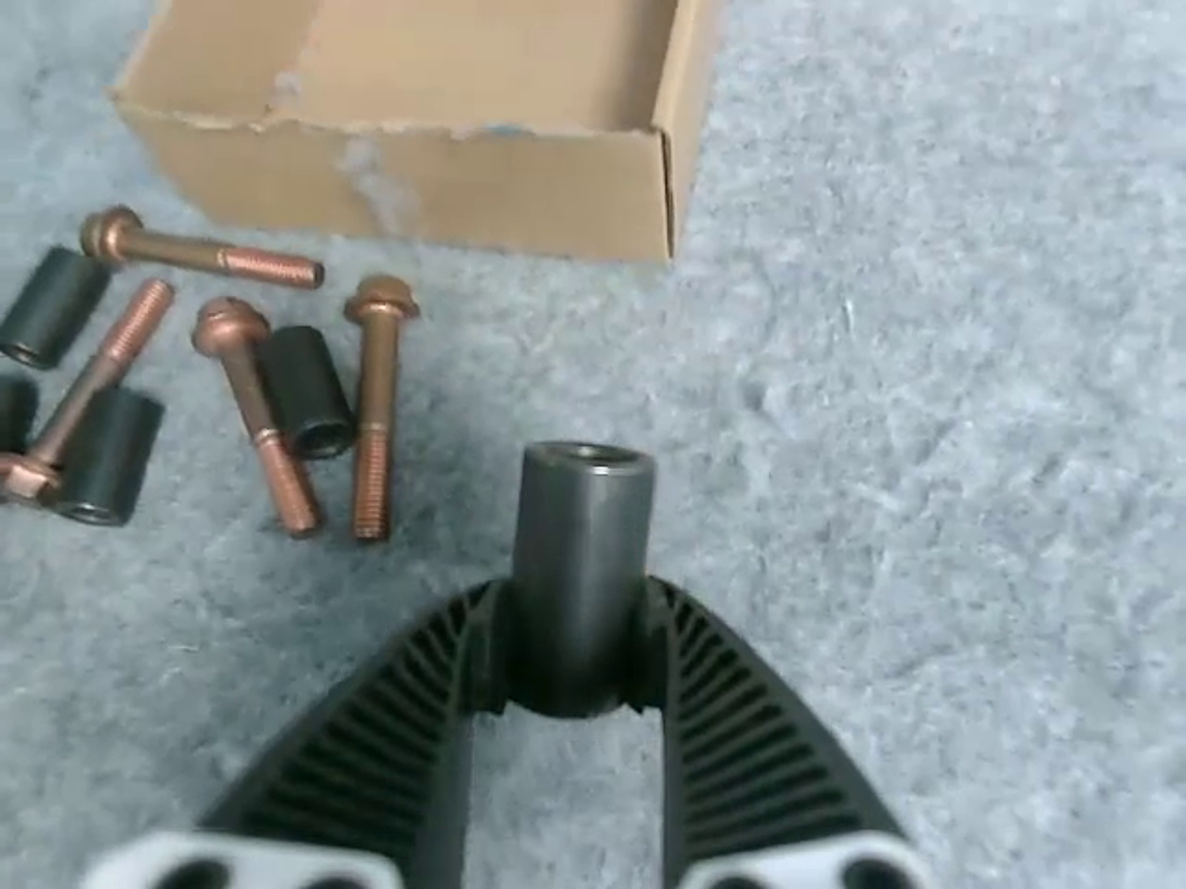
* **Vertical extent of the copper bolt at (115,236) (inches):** 0.6
